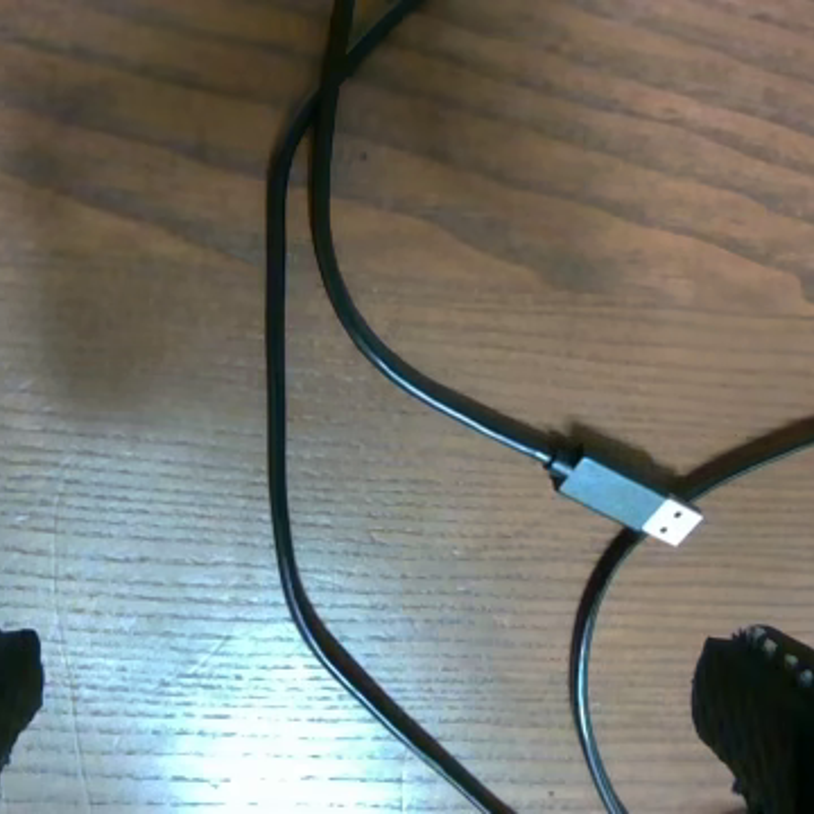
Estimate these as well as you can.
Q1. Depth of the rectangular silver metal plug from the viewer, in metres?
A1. The distance from the camera to the rectangular silver metal plug comes out to 0.197 metres.

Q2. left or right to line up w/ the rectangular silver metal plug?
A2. Relative to the gripper, the rectangular silver metal plug is on the right.

